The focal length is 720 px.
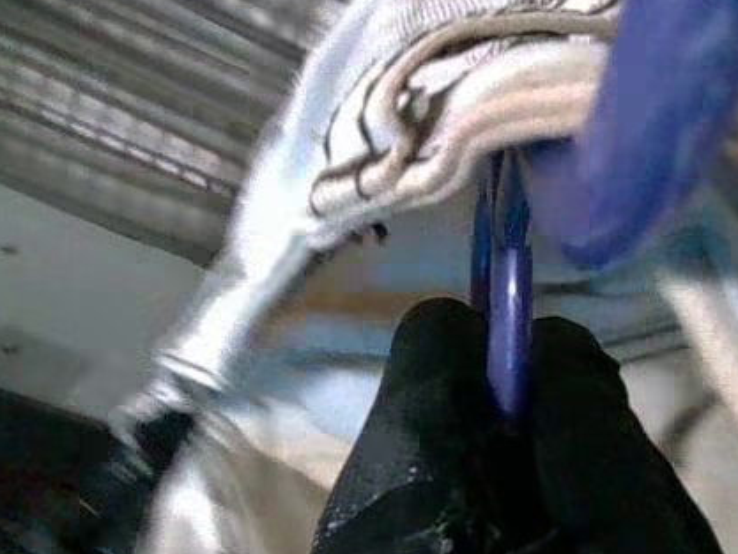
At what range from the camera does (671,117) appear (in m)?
0.07

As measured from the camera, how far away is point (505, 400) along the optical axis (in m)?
0.07

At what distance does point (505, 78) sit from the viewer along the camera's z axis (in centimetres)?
7.0

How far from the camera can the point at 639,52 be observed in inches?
2.68

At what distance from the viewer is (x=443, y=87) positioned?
78mm

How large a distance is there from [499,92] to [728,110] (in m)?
0.02

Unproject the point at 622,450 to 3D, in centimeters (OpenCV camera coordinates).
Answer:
(2.3, 1.6, 6.5)

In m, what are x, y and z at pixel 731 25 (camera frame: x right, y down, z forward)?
(0.032, -0.022, 0.060)

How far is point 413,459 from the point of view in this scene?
63 mm

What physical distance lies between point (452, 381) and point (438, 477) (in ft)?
0.04

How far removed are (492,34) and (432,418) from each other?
0.04 m

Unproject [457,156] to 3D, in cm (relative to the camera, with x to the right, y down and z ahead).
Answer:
(1.0, -1.3, 7.6)

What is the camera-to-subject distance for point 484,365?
75 mm

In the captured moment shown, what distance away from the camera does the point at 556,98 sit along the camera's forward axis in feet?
0.24

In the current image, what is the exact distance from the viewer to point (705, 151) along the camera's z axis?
71 mm

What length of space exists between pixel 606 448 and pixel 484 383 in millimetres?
14

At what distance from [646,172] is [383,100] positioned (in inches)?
1.24

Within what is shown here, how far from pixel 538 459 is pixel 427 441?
11mm
